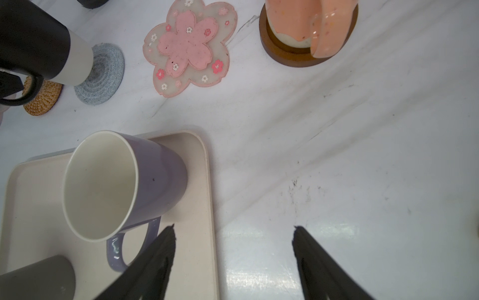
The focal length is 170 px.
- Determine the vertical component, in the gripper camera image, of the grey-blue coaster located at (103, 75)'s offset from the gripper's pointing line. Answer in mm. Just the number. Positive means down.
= -54
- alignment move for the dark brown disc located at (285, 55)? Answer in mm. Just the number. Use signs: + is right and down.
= 64, -83
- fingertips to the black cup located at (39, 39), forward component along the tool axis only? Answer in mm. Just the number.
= 162
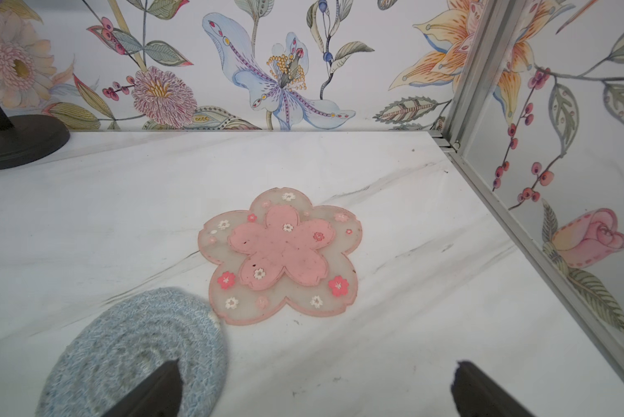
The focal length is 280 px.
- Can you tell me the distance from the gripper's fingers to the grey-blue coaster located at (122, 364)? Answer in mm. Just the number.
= 152
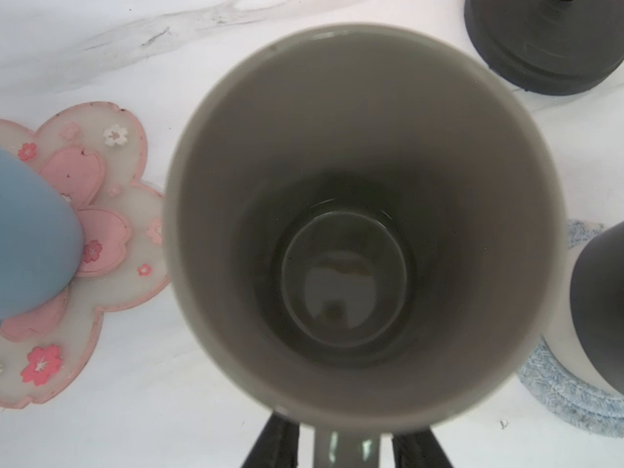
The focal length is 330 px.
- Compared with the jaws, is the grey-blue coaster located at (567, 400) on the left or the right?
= right
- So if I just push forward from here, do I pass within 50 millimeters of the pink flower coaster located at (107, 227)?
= No.
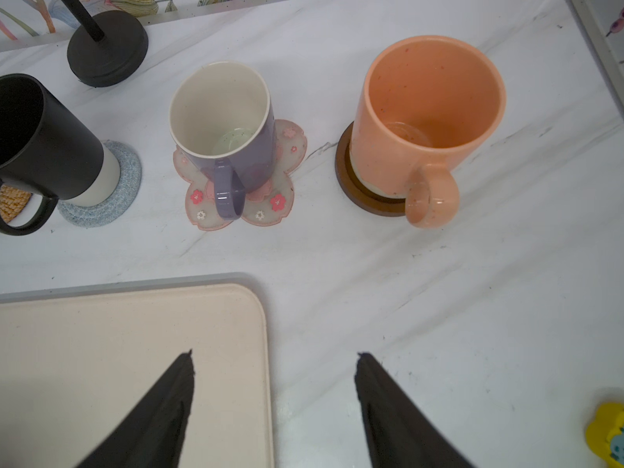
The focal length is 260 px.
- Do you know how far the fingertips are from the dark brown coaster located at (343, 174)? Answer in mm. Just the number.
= 211
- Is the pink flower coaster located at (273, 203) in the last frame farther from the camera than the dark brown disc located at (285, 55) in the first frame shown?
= Yes.
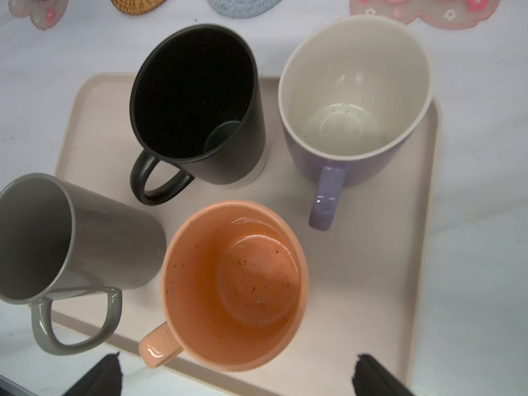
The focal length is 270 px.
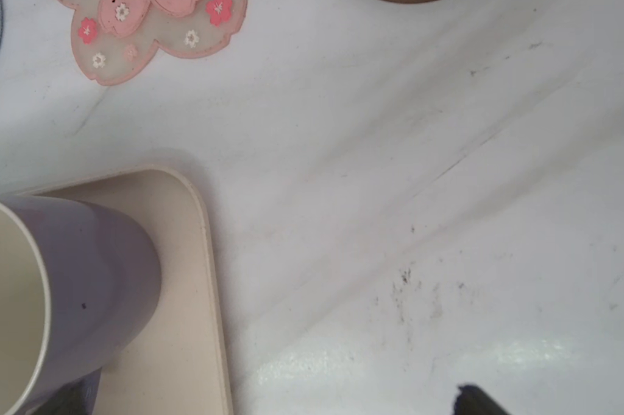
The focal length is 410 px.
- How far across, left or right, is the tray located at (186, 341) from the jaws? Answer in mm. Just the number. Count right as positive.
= -43
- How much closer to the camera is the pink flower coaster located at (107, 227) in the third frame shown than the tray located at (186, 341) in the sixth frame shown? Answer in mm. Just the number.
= 48
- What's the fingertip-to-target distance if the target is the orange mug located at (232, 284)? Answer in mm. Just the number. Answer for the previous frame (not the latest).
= 144
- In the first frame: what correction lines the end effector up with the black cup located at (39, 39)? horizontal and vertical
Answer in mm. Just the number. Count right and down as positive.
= -221, -99
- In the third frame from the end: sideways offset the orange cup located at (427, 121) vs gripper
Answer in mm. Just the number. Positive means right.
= 148
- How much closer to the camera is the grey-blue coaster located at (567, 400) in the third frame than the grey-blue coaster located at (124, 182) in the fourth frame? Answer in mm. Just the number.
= 137
